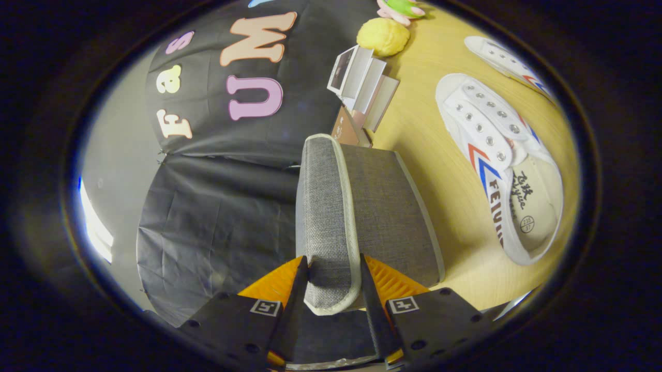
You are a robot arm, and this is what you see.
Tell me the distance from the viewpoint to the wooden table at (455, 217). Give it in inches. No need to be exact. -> About 7 in.
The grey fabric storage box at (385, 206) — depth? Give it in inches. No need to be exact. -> About 8 in.
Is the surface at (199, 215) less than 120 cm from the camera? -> Yes.
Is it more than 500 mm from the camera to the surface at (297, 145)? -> Yes.
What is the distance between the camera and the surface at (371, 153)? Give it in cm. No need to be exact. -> About 27 cm.
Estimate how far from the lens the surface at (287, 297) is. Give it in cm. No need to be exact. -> About 8 cm.
